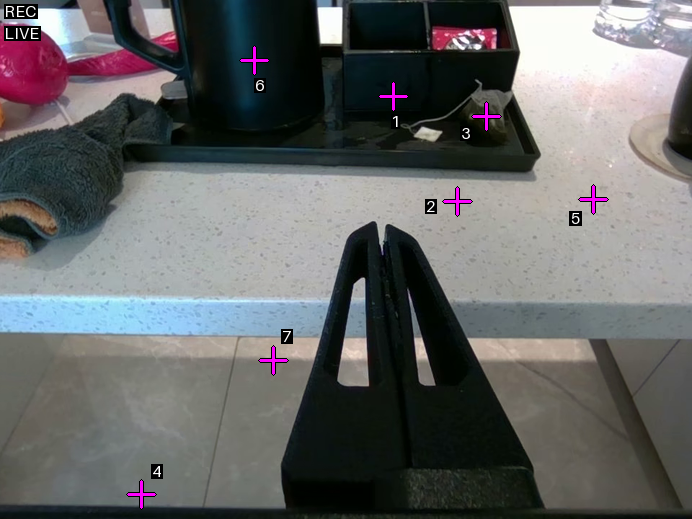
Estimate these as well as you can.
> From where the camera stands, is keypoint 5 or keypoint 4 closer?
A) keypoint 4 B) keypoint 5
B
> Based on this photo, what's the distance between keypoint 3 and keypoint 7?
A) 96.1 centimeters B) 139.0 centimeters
A
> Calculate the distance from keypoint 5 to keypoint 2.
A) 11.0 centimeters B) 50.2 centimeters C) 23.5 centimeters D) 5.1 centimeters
A
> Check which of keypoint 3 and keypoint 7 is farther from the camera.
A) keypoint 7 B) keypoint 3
A
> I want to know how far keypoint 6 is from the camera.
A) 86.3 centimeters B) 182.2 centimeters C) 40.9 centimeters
C
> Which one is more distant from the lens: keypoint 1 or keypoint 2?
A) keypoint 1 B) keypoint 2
A
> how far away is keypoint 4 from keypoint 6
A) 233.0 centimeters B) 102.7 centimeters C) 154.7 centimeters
B
